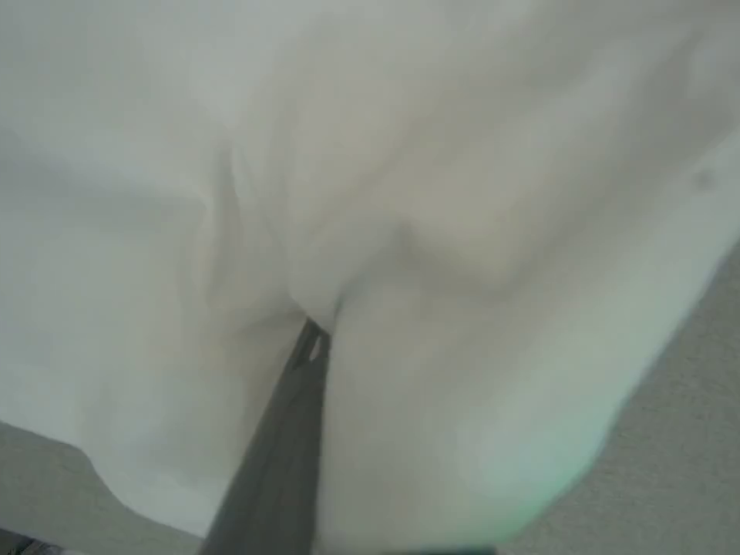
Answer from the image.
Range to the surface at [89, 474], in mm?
141 millimetres
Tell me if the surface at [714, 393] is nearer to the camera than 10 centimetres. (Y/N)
N
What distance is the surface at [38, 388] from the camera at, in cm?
12.9 centimetres
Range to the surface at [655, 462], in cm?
16.8 centimetres
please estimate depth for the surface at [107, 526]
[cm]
14.7 centimetres
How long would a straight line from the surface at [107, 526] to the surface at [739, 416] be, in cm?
26.9 centimetres
